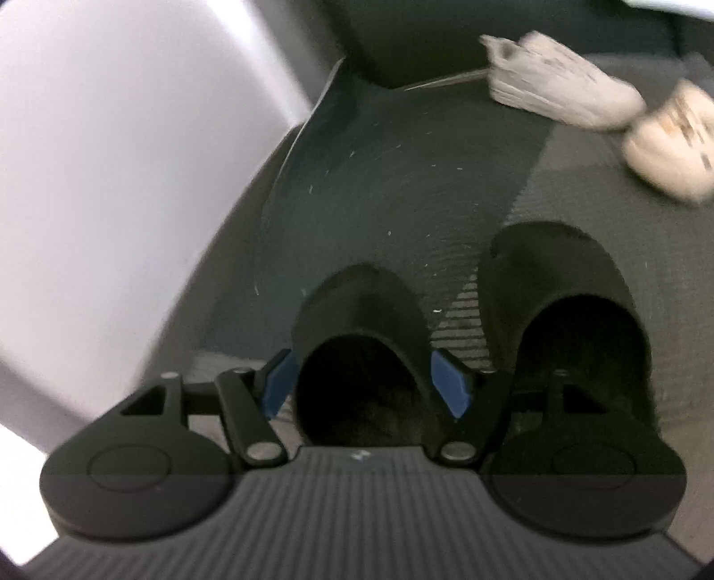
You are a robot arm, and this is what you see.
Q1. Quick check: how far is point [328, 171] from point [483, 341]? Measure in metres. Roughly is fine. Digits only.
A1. 0.41

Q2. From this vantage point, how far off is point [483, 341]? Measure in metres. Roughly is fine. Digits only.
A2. 0.25

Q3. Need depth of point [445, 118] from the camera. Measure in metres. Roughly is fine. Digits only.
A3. 0.51

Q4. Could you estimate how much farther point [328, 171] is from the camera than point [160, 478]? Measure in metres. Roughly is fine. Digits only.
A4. 0.50

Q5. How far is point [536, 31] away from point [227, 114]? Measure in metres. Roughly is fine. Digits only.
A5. 0.67

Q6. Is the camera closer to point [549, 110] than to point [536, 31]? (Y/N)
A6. Y

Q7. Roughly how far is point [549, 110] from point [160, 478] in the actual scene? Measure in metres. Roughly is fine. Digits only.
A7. 0.55

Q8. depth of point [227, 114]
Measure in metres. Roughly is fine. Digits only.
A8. 0.49

